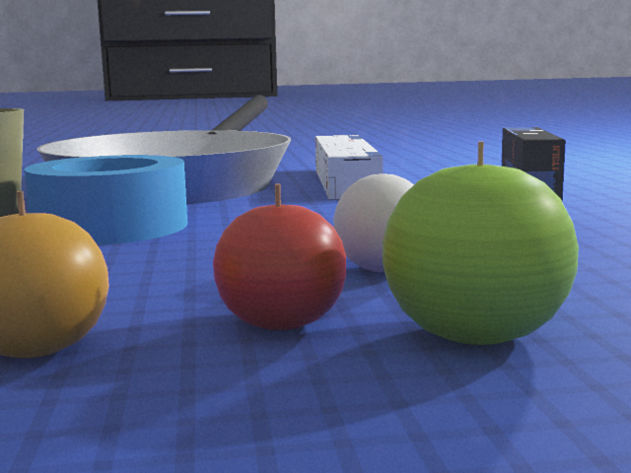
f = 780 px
[INFO] distance camera to the point at (476, 141): 44.0 in
[INFO] measured depth of the box at (344, 163): 26.7 in
[INFO] the point at (356, 18) depth: 136.3 in
[INFO] which nearer the point at (46, 463) vs the point at (431, 38): The point at (46, 463)
[INFO] farther one between the point at (458, 271) and the point at (627, 254): The point at (627, 254)
